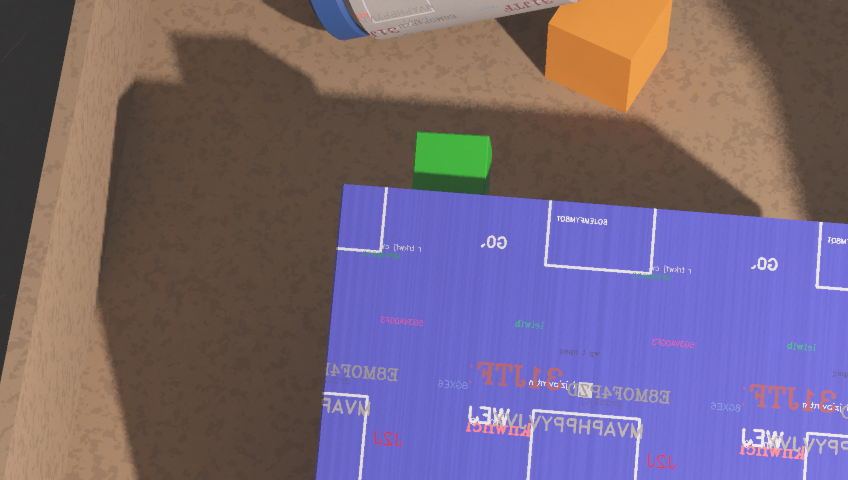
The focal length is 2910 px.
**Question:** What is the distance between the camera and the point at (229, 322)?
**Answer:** approx. 4.0 ft

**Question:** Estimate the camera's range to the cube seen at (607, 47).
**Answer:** approx. 4.1 ft

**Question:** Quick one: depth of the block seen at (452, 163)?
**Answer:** approx. 3.7 ft

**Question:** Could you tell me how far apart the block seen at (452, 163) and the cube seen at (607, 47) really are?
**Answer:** approx. 0.4 ft

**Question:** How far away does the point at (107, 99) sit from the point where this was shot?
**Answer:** approx. 4.0 ft

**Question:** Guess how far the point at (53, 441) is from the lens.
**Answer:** approx. 3.7 ft

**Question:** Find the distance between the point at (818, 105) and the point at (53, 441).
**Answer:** approx. 1.2 ft

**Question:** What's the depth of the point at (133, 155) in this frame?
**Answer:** approx. 4.1 ft

